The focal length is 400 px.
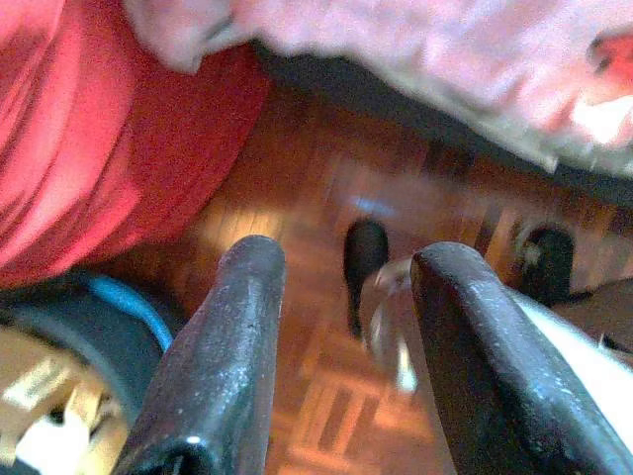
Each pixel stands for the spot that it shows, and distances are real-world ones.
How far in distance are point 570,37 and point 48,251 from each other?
392 mm

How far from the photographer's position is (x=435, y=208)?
0.654 meters

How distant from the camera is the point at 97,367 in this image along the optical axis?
0.414 meters

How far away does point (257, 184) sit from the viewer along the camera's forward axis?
661mm

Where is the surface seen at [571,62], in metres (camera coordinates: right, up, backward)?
(0.146, 0.100, -0.226)

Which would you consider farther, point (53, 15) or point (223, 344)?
point (53, 15)

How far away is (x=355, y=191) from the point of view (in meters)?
0.657

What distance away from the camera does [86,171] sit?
12.31 inches

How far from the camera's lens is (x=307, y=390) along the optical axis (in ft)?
2.294

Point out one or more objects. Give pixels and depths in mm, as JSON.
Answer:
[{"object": "wooden floor", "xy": [298, 387], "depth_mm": 699}]

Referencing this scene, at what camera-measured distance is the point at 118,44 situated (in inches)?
11.81

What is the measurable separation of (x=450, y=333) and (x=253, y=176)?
61.0 centimetres

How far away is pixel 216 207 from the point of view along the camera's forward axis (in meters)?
0.668

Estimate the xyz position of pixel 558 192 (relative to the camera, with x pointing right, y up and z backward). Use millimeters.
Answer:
(393, 73, -643)

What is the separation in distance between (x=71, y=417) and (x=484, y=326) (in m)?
0.653

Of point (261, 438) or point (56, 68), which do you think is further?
point (56, 68)

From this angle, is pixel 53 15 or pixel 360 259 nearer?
pixel 53 15

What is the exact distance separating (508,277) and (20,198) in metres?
0.659
